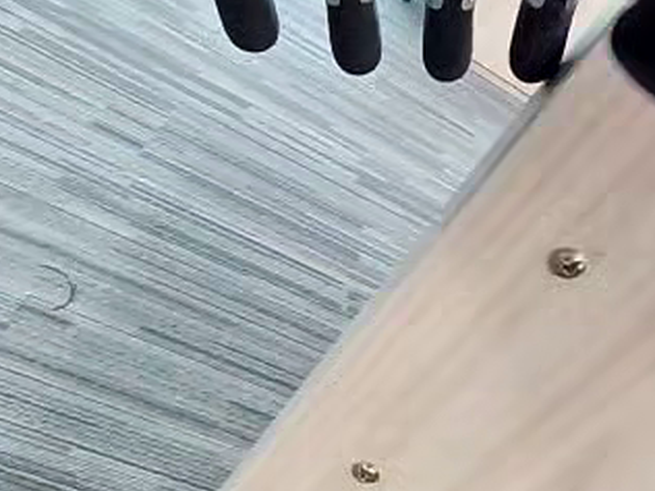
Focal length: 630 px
[INFO] the surface at column 500, row 189 distance from the surface at column 365, row 46: 0.106 m.
[INFO] depth reading for the surface at column 202, row 330: 1.085 m.
[INFO] range to the surface at column 365, row 46: 0.201 m.
[INFO] estimated depth of the surface at column 202, row 386: 1.008 m.
[INFO] the surface at column 11, row 315 distance from viewpoint: 0.940 m.
